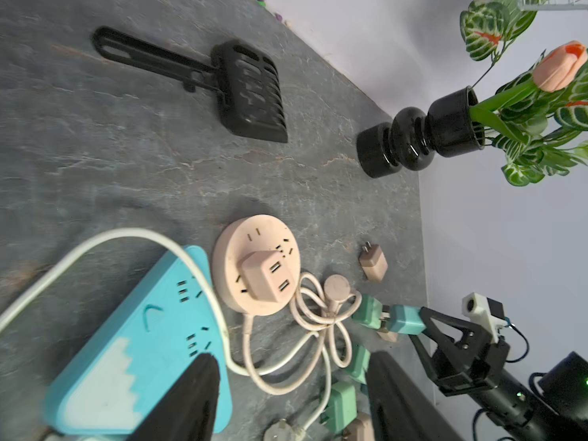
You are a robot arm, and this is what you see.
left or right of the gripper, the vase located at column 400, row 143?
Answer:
Right
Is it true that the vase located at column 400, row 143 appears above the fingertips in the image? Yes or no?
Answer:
Yes
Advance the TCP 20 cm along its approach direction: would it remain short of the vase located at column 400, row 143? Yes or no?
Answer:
Yes
